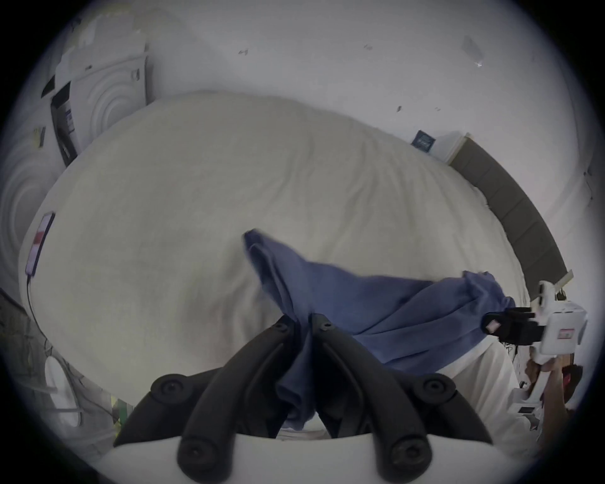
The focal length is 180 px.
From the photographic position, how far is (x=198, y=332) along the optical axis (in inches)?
5.97

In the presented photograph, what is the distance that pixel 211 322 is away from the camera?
162mm

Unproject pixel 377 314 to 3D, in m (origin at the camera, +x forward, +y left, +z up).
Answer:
(0.194, -0.091, -0.088)

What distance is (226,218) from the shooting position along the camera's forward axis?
0.236 metres

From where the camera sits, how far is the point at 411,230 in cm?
33.0

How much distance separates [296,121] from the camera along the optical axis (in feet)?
1.732

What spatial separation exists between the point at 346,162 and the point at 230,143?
0.931ft

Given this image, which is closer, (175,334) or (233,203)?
(175,334)

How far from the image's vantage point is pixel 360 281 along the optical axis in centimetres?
21.8

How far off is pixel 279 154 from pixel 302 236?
0.222 m

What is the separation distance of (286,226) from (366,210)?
16.2 cm

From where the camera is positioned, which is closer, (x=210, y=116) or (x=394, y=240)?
(x=394, y=240)

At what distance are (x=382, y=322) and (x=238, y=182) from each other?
0.299 metres

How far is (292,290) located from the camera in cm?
11.5

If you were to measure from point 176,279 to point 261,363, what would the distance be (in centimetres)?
17.1

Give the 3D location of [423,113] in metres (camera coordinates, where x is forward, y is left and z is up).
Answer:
(0.808, -0.805, 0.865)

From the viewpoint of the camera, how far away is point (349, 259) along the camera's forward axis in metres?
0.248

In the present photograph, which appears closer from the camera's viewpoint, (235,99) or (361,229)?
(361,229)

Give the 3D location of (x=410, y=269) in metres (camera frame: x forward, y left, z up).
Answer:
(0.269, -0.184, -0.046)

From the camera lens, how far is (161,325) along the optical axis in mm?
141

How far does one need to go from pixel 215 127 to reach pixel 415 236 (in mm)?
566

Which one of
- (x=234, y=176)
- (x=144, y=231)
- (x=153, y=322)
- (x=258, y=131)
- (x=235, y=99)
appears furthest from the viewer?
(x=235, y=99)

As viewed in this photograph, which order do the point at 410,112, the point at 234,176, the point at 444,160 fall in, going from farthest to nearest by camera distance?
1. the point at 444,160
2. the point at 410,112
3. the point at 234,176
